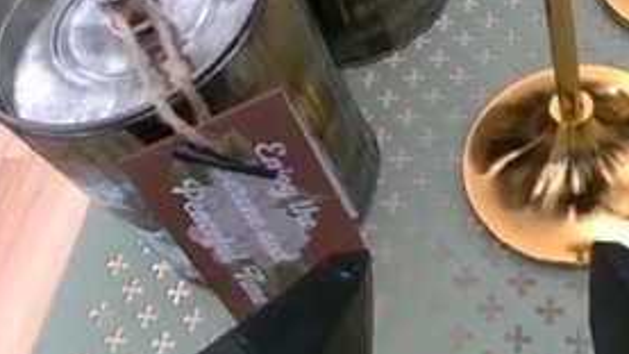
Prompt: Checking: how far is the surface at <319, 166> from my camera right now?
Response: About 160 mm from the camera.

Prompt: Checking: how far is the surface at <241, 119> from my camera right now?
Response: About 151 mm from the camera.

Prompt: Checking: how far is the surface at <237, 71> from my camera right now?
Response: About 160 mm from the camera.

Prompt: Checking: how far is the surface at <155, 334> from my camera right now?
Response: About 232 mm from the camera.

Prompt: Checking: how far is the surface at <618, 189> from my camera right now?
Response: About 195 mm from the camera.

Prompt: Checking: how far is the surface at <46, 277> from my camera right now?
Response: About 460 mm from the camera.

